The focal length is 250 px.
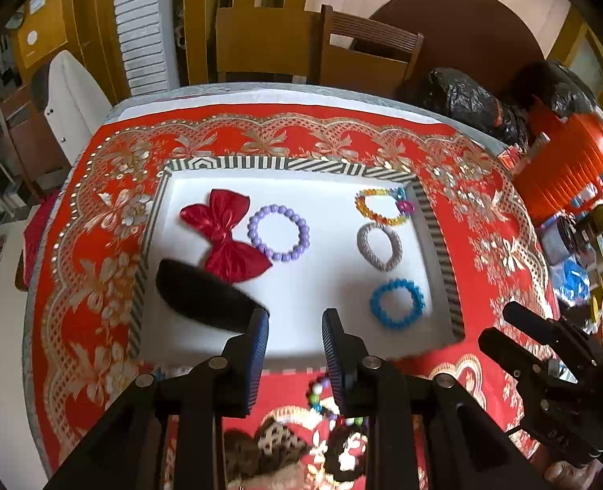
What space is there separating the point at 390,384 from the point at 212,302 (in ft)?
0.516

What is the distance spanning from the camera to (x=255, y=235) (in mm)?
262

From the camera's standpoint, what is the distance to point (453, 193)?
0.369 meters

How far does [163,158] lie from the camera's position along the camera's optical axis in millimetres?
304

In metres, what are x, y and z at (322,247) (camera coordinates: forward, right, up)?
(0.273, 0.023, -0.002)

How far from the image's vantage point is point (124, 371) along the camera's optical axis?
174mm

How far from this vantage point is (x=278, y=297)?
239 millimetres

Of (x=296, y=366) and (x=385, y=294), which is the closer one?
(x=296, y=366)

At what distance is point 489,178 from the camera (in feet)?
1.278

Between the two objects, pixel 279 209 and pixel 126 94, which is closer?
pixel 279 209

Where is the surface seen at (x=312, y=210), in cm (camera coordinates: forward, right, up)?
(29.3, 1.3, 4.1)

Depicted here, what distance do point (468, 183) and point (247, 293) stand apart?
0.448 meters

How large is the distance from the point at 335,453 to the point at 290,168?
0.321 m

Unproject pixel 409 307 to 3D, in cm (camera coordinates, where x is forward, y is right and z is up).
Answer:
(25.4, 12.2, -7.0)

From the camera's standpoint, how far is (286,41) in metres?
0.638

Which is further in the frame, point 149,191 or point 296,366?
point 149,191

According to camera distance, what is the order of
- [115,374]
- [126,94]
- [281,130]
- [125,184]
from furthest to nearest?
[126,94]
[281,130]
[125,184]
[115,374]

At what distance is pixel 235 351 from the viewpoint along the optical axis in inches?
3.35

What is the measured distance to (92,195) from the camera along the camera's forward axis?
0.843 ft

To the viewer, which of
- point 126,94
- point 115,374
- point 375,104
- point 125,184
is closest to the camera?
point 115,374

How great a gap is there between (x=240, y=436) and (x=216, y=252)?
0.175 m

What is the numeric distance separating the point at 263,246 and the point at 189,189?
0.126m

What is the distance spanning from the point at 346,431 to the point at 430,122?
1.991 ft
